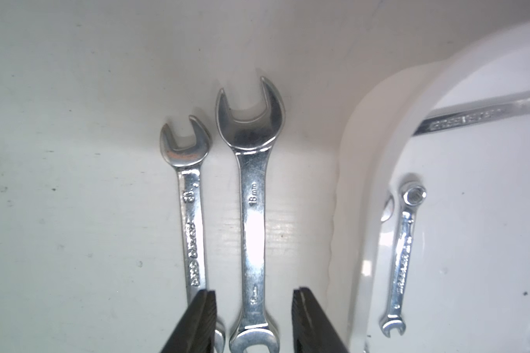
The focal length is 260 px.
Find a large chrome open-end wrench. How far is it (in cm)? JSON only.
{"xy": [248, 136], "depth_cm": 14.0}
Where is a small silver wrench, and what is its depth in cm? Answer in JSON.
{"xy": [412, 190], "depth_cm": 14.7}
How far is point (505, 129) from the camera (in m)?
0.14
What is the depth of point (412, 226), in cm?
15.2
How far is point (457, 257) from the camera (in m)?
0.16
